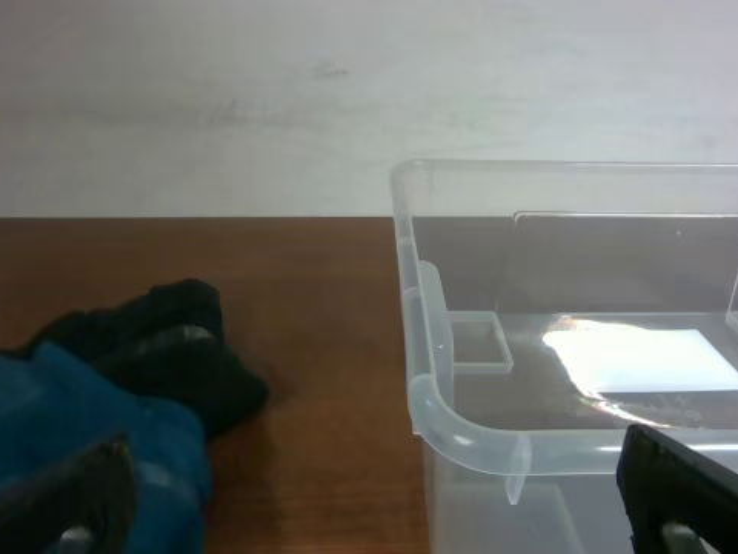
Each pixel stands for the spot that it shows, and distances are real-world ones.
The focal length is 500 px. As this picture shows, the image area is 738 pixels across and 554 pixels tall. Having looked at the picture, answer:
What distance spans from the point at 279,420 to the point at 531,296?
231mm

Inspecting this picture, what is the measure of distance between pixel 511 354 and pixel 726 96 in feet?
1.444

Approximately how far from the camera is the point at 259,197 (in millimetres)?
618

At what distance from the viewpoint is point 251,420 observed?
13.07 inches

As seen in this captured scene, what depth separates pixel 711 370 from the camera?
368mm

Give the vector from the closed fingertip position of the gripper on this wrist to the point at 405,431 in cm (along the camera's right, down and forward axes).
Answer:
(2.2, 6.7, 22.9)

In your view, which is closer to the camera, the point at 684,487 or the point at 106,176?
the point at 684,487

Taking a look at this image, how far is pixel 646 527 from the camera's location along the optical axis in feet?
0.278

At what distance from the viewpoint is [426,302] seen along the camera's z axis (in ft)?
0.682

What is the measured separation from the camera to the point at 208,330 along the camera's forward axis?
363 millimetres

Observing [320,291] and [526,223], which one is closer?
[526,223]

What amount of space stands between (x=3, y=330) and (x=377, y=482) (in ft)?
1.136

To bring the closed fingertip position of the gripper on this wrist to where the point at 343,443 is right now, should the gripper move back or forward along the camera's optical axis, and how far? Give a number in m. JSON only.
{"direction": "forward", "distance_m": 0.220}

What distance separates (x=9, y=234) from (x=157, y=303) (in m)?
0.328

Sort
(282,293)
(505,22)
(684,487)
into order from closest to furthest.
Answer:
(684,487) < (282,293) < (505,22)

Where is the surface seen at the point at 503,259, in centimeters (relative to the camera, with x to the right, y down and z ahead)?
(10.8, -1.4, 39.8)

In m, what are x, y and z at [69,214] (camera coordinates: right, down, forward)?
(-0.372, -0.077, 0.627)

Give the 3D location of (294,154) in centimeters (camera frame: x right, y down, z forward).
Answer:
(-8.8, -14.4, 59.2)

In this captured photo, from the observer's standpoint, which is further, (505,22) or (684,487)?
(505,22)

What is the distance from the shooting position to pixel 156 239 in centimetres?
57.5

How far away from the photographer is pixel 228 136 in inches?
22.94

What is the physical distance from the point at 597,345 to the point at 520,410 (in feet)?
0.345

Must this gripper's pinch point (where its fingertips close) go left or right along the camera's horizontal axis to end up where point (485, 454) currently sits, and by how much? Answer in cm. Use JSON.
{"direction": "right", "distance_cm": 3.2}

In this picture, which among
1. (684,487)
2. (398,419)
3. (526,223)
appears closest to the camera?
(684,487)

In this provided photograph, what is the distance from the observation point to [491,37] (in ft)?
1.748

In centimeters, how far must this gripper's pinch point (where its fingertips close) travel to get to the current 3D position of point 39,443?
21.0
